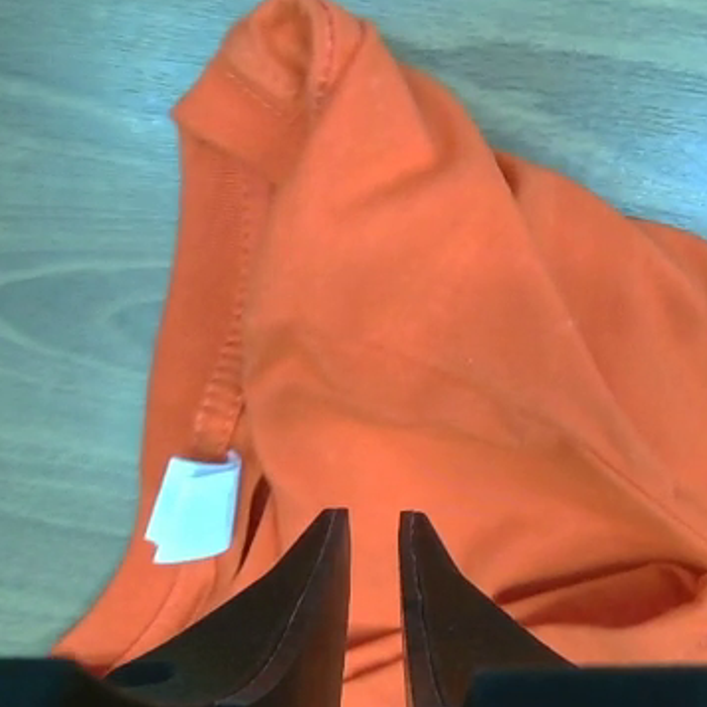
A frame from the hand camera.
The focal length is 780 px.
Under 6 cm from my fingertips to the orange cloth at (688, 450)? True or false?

False

